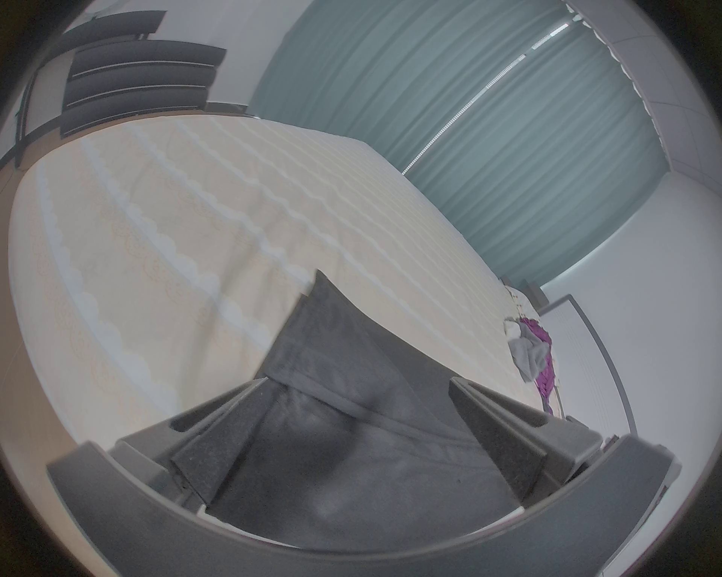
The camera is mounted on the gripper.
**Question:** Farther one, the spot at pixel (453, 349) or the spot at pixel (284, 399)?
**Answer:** spot at pixel (453, 349)

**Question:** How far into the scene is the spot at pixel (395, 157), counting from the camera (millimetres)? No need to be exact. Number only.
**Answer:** 1322

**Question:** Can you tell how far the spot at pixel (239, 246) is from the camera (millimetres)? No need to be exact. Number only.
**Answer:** 164

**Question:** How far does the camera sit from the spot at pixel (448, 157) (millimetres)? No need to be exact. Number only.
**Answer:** 1203

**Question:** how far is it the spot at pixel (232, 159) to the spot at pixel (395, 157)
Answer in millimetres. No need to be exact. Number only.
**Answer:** 1440

